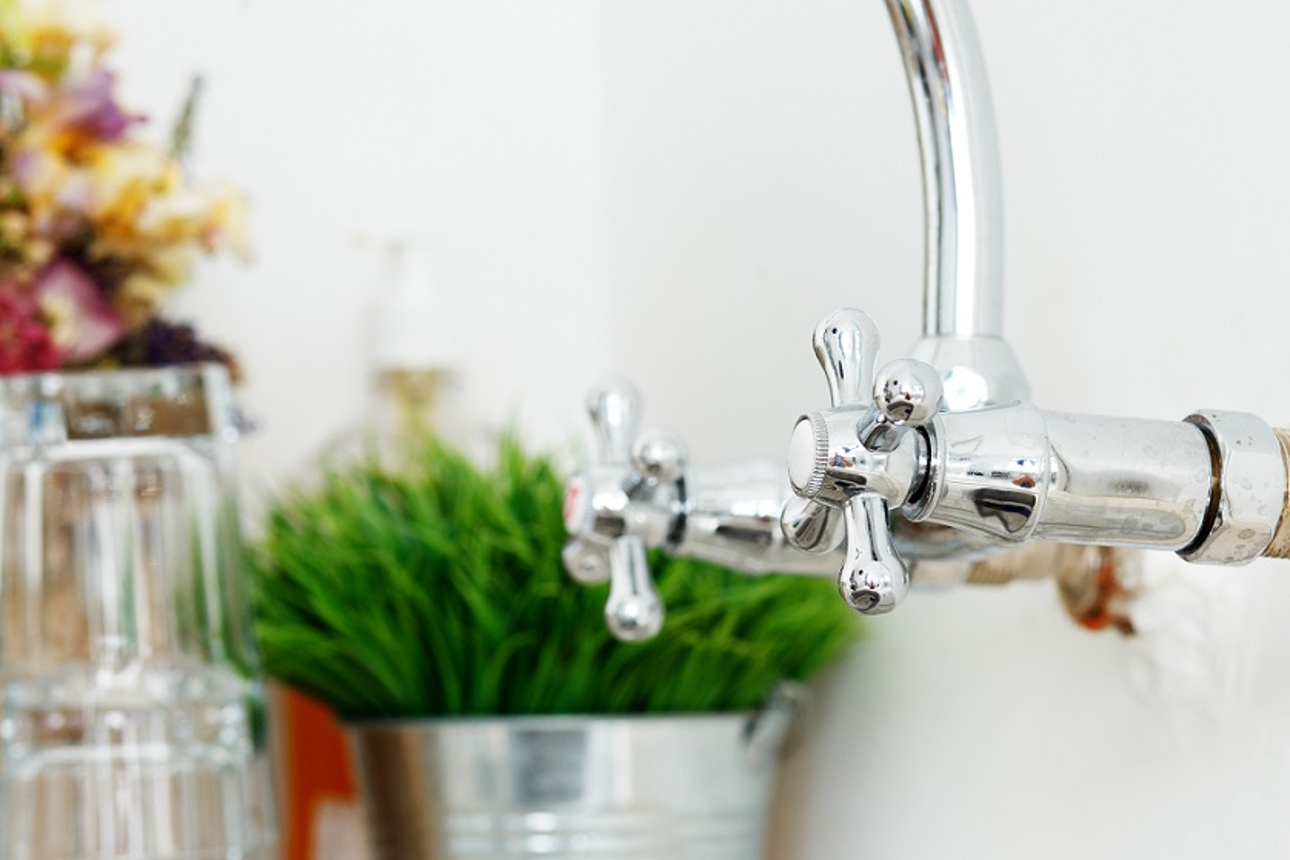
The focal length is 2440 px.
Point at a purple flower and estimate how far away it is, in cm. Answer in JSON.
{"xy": [168, 346], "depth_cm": 87.3}
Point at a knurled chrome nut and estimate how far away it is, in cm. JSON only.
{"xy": [808, 456], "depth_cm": 53.7}
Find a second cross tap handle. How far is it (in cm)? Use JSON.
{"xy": [865, 451], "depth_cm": 53.3}
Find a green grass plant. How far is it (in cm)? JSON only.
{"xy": [502, 600], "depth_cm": 77.8}
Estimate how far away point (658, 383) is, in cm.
97.1
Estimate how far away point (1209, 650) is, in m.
0.654
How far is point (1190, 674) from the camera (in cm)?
65.7
